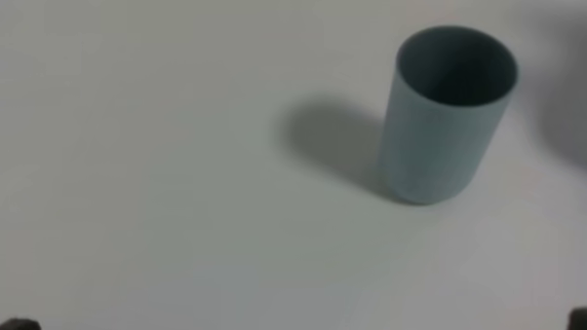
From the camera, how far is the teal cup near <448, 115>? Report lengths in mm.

About 342 mm

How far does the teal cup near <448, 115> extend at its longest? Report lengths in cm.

About 11.3 cm

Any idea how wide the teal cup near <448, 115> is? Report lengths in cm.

About 6.3 cm

